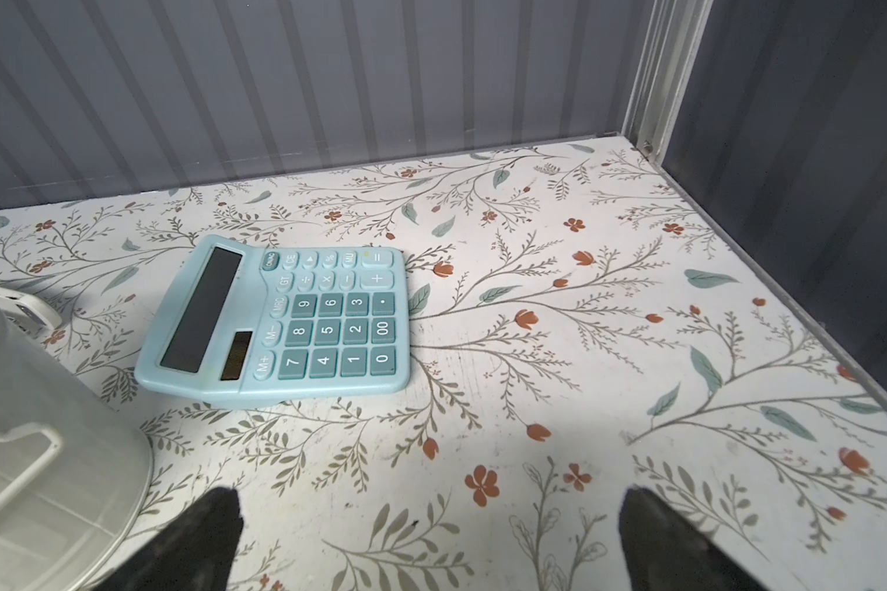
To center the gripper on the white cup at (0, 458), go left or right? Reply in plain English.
Left for the white cup at (0, 458).

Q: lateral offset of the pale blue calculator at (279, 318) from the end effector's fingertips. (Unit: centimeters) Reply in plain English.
Roughly 9.3 cm to the left for the pale blue calculator at (279, 318).

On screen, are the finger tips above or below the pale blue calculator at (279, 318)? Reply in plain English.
In the photo, the finger tips are below the pale blue calculator at (279, 318).

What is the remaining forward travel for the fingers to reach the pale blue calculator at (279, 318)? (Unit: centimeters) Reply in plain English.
15.2 cm ahead.

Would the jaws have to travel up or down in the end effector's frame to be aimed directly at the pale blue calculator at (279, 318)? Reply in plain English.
For pointing at the pale blue calculator at (279, 318), the required vertical shift in gripper coordinates is down.

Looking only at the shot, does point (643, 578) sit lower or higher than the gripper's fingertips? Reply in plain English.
In the shot, point (643, 578) appears lower than the gripper's fingertips.

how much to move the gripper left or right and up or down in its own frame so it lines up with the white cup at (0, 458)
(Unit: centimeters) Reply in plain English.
The alignment correction needed for the white cup at (0, 458) in the gripper's own frame is 14.3 cm to the left and 2.1 cm down.

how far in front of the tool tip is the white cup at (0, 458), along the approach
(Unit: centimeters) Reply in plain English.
I'd say 3.3 cm.

